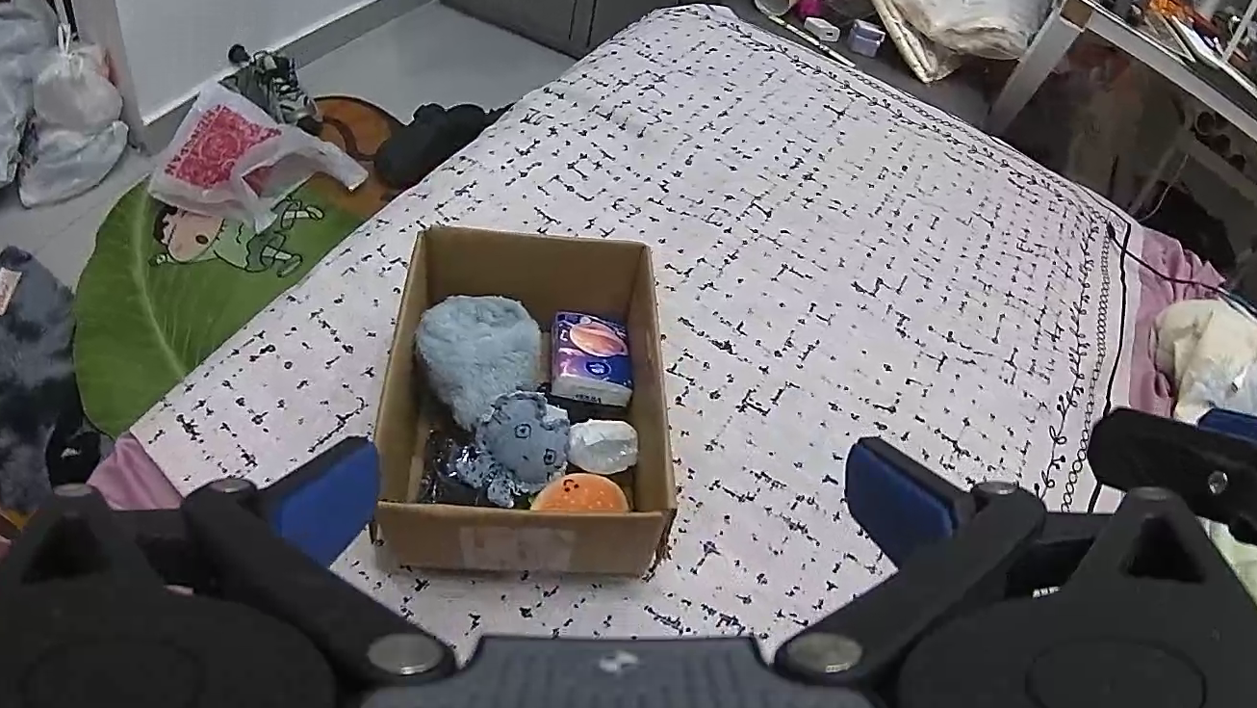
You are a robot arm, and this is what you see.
### the pale blue plush at (475, 345) broader than 0.18 metres
True or false?
false

### Estimate depth: the pale blue plush at (475, 345).
About 0.418 metres from the camera.

### which one is more distant the cardboard box at (587, 275) or the patterned blanket at (865, 267)
The patterned blanket is deeper.

